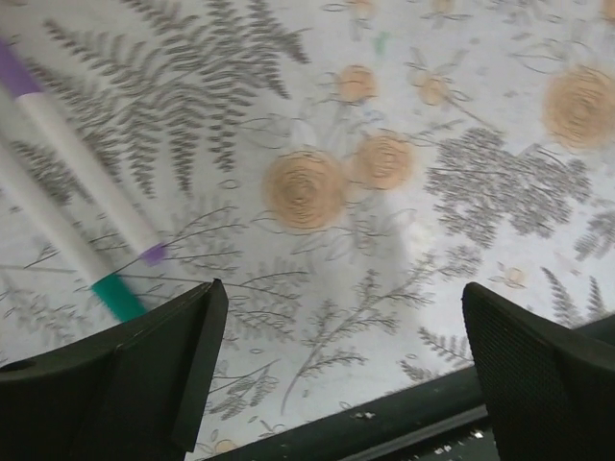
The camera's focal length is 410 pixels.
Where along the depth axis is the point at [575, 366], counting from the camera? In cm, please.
7.0
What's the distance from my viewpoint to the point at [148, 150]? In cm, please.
20.5
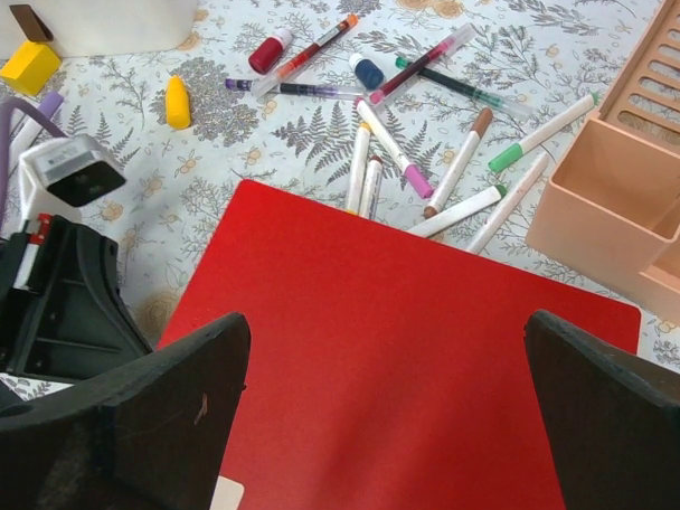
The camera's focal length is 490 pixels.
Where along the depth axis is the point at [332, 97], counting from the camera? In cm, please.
47.3
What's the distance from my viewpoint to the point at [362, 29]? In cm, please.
50.8
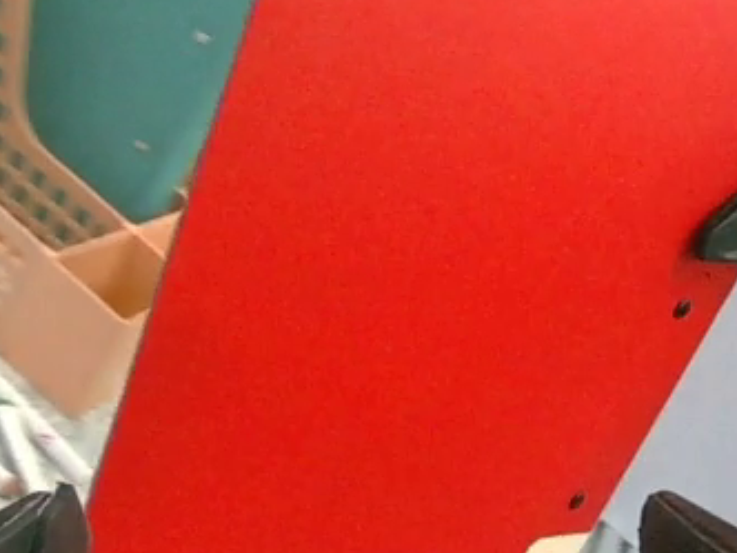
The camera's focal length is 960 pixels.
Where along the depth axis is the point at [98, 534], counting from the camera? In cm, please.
24.7
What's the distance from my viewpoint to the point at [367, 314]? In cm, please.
26.7
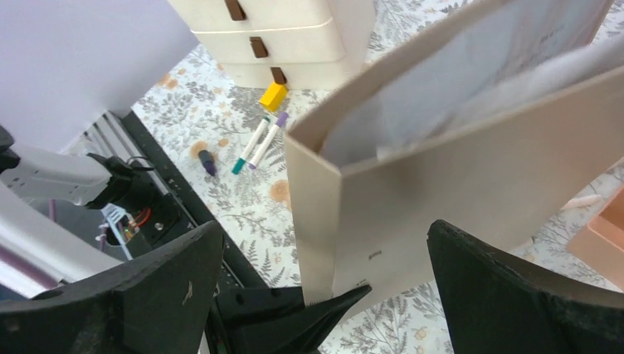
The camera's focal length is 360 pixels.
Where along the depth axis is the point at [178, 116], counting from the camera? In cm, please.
78.1
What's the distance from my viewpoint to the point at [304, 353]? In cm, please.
29.5
